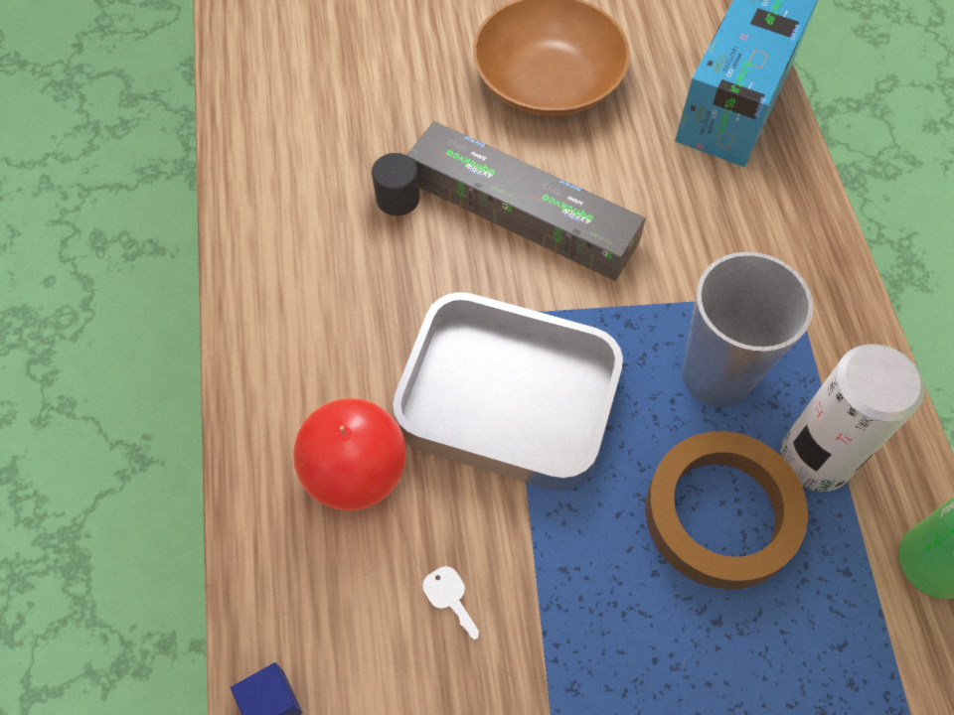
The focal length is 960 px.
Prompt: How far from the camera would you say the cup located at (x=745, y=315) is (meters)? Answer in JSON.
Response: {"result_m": 0.71}

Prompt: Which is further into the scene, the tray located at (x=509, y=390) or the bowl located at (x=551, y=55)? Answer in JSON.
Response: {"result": "bowl"}

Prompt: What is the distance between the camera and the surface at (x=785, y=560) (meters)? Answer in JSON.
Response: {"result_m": 0.65}

